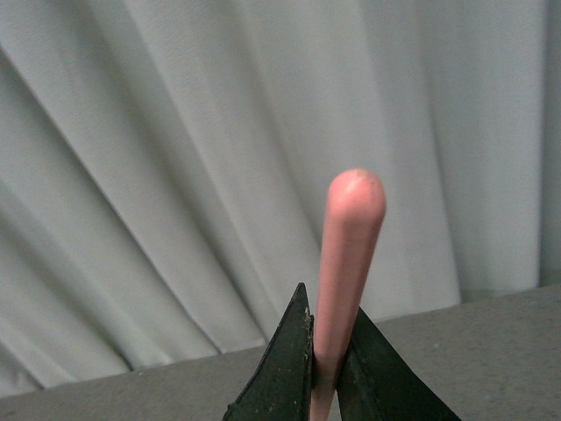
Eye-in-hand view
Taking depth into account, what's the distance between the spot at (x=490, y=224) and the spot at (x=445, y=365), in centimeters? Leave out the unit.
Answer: 19.0
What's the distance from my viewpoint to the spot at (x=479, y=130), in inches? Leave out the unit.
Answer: 15.3
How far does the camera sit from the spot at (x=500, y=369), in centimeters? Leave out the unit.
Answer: 41.2
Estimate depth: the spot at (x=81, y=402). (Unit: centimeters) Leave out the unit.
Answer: 59.3
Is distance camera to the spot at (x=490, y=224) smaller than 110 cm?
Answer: Yes.
